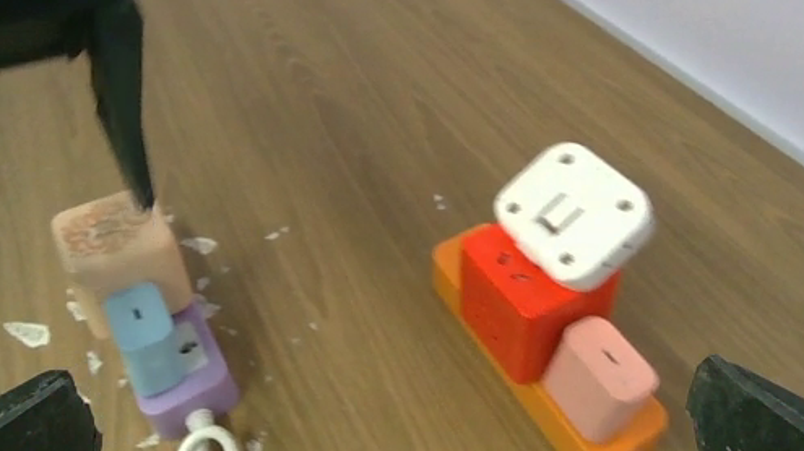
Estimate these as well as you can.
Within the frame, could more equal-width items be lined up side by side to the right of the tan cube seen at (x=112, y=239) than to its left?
yes
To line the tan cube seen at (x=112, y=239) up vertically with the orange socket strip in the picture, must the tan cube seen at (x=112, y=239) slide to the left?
no
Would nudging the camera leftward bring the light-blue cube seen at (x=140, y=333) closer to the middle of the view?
yes
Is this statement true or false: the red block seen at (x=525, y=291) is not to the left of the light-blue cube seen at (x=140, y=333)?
true
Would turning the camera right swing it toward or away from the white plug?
toward
